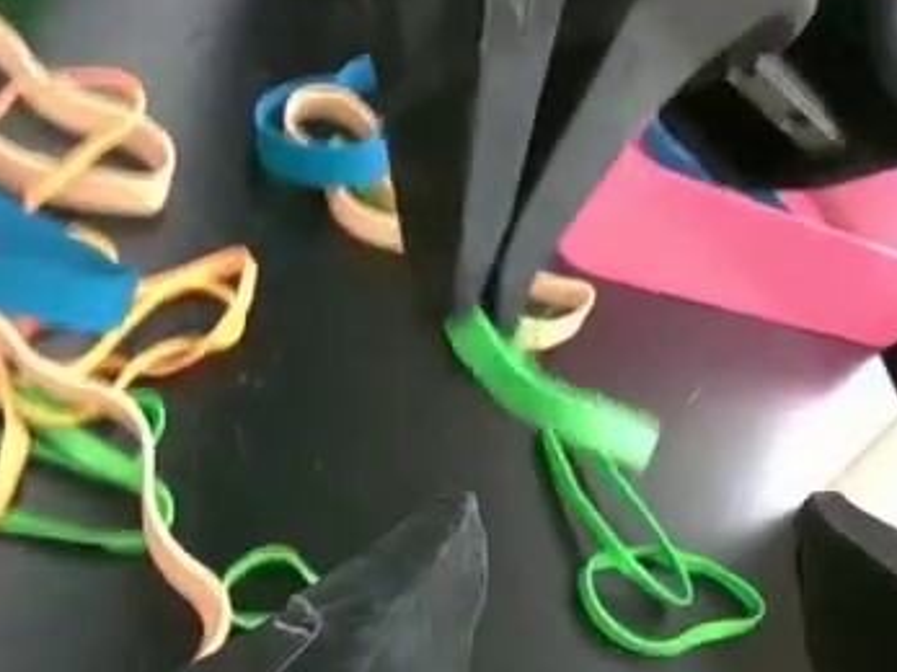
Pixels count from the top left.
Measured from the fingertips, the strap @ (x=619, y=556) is 0.18 metres away.
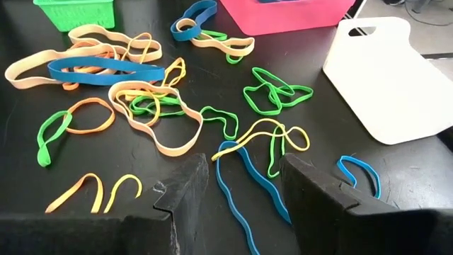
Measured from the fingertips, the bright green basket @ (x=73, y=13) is 0.42 metres away.
